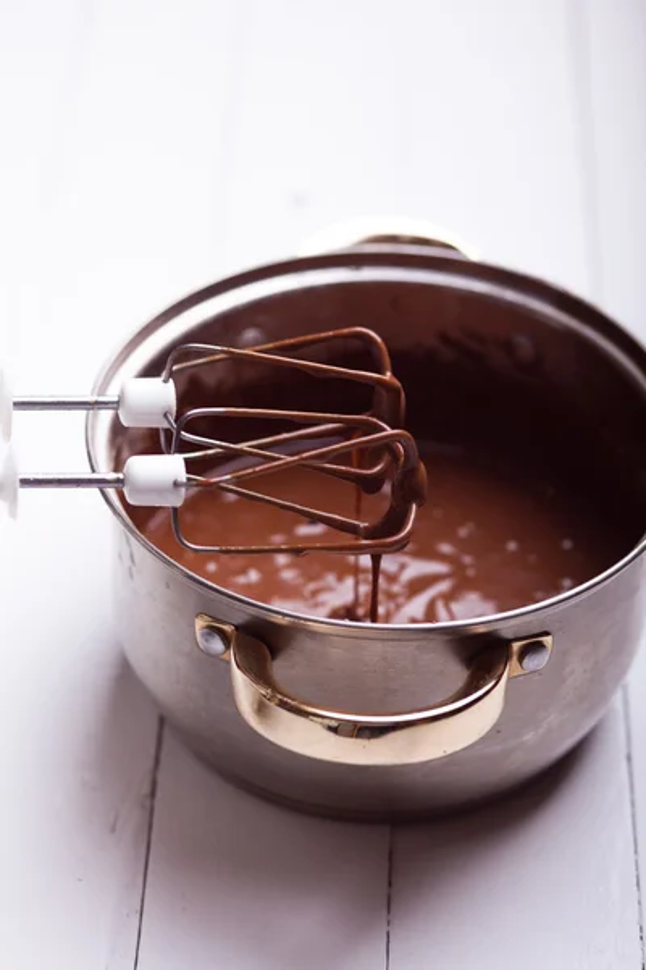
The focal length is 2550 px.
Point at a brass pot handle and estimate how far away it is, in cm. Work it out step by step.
Location: (370, 728)
Edges: (234, 699), (503, 705)
Size in pixels = √((503 − 234)² + (705 − 699)²) = 269 px
True size ≈ 8.7 cm
Depth = focal length × true size ÷ size in pixels = 2550 × 8.7 ÷ 269 = 82.5 cm
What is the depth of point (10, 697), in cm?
97.1
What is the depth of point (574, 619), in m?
0.859
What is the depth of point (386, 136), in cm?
121.8
